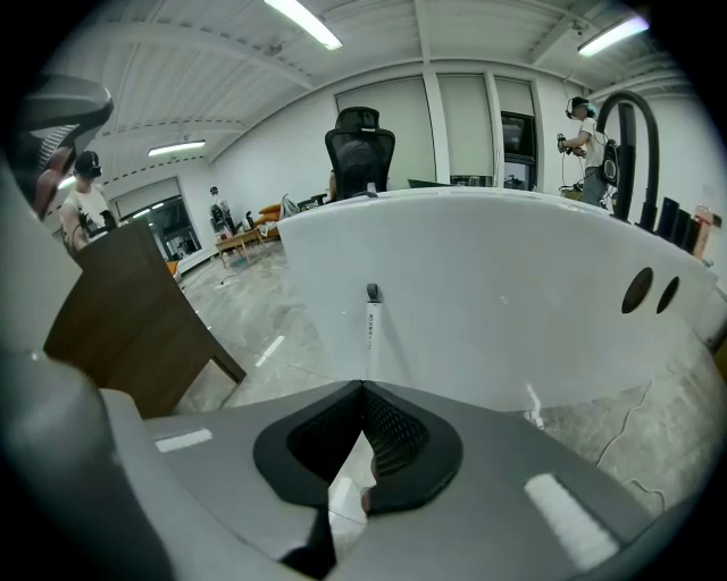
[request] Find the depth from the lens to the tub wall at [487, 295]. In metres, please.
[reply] About 0.20 metres
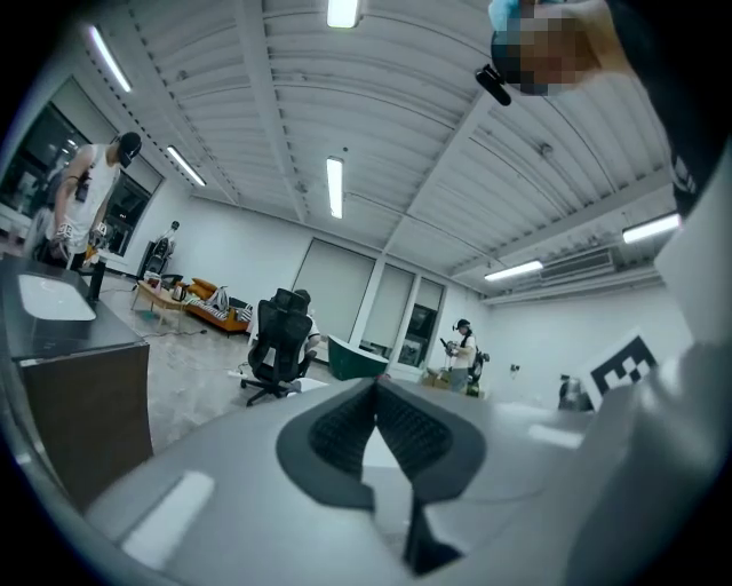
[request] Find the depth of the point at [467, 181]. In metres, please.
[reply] About 1.59 metres
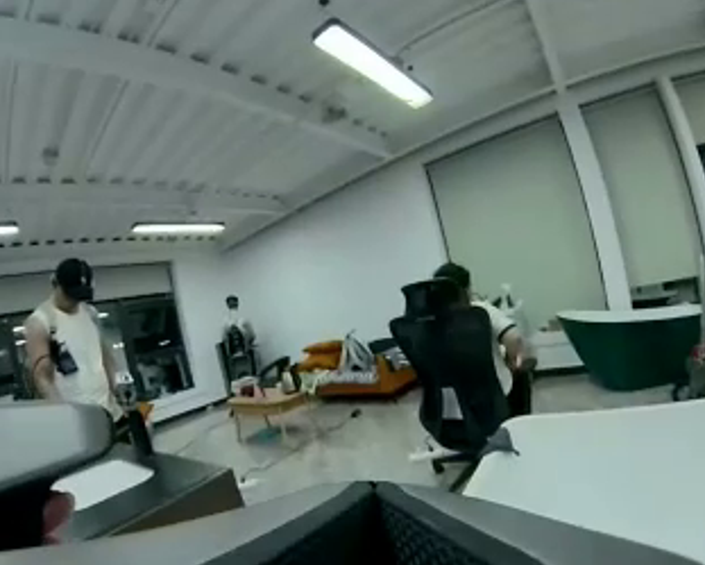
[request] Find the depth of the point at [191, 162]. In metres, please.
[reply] About 3.16 metres
